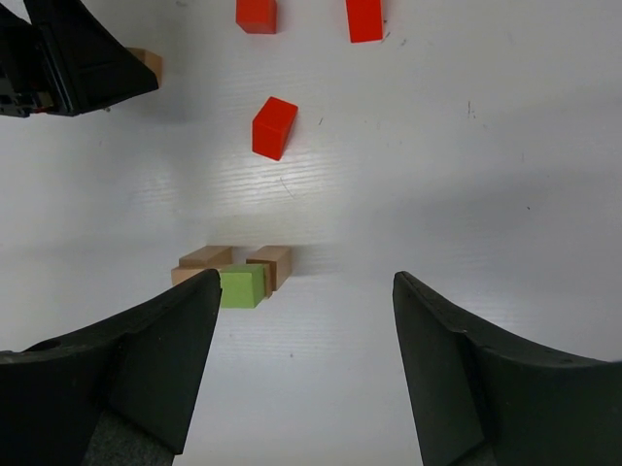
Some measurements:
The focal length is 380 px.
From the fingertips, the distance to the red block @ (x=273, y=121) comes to seven inches.
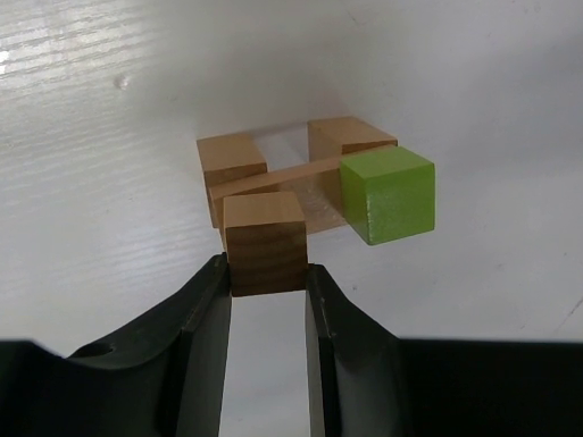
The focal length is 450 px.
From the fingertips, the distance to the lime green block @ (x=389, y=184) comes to two inches.
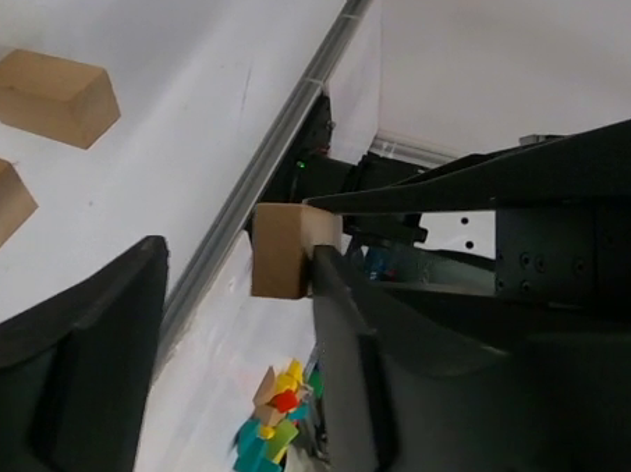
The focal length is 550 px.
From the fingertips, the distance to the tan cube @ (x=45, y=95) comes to four inches.
